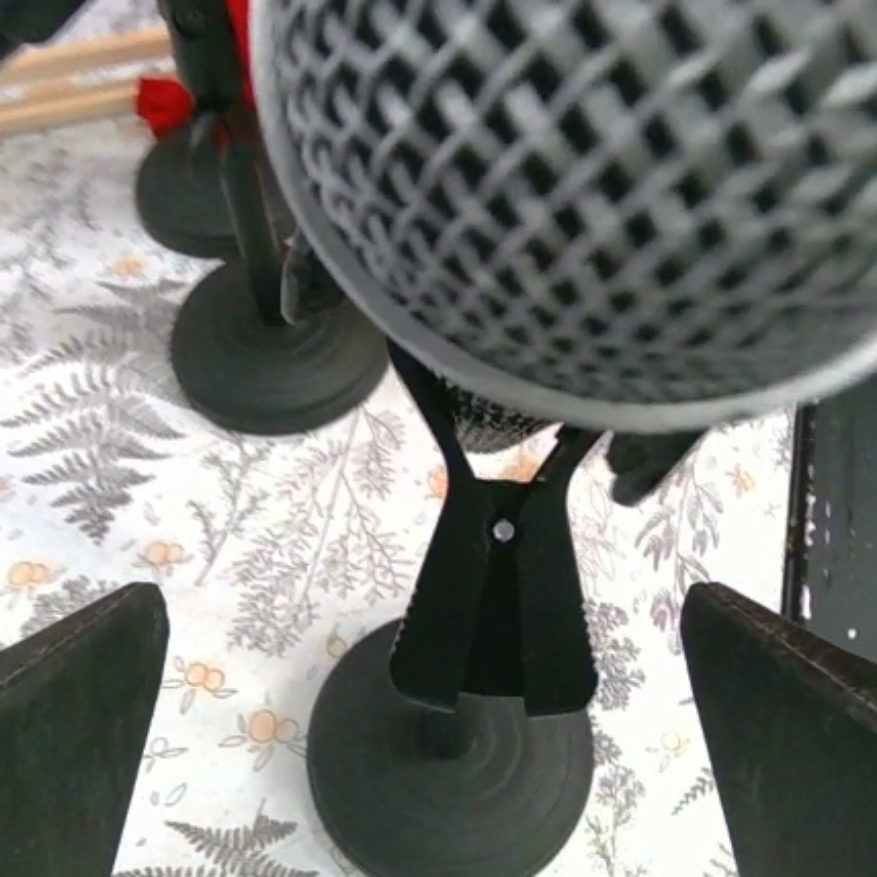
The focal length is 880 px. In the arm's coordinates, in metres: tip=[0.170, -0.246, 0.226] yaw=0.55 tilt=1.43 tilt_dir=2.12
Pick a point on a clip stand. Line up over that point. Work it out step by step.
Clip stand: at (453, 742)
Spot straight below the gripper: (450, 822)
Error right in the picture ≈ 0.001 m
Error up in the picture ≈ 0.026 m
Picture right, in the arm's axes = (cos(yaw), sin(yaw)) = (cos(0.55), sin(0.55)) = (0.853, 0.523)
Picture up, in the arm's axes = (-sin(yaw), cos(yaw)) = (-0.523, 0.853)
Move = error right × picture right + error up × picture up = 0.001 × (0.853, 0.523) + 0.026 × (-0.523, 0.853) = (-0.013, 0.023) m
Goal = tip + move = (0.170, -0.246) + (-0.013, 0.023) = (0.157, -0.223) m
Length of the move = √((-0.013)² + 0.023²) = 0.026 m
Already lined up (within 0.02 m)? 0.026 ≥ 0.02, so no
